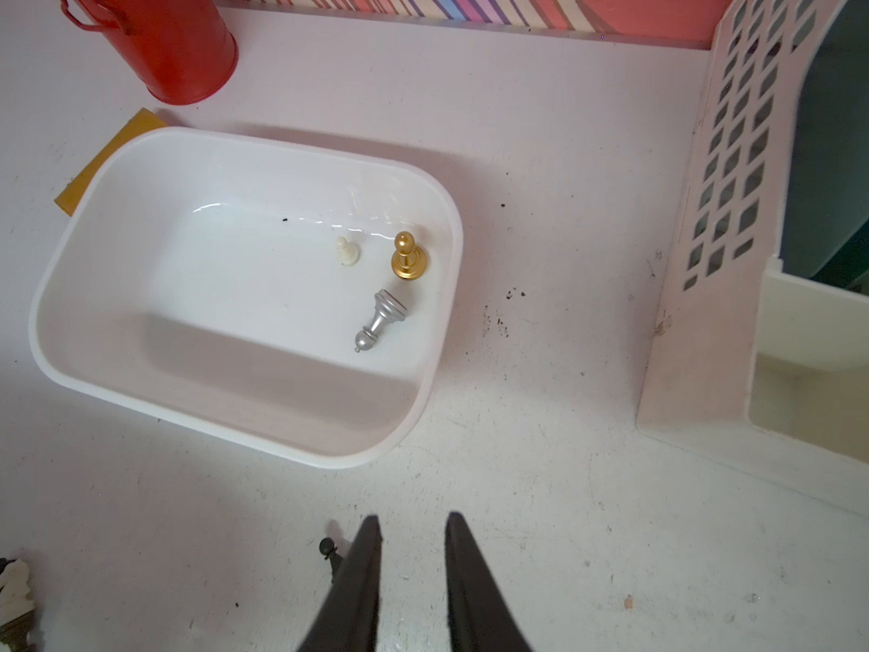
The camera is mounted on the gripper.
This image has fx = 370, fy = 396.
Q: Compared to the tiny white pawn @ (348,252), does the red cup @ (170,37) lie to the left or the right in this wrist-camera image?
1) right
2) left
A: 2
Q: Choose up or down. In the frame, which way is the red cup @ (170,37) from the tiny white pawn @ (348,252)?
1) up
2) down
A: 1
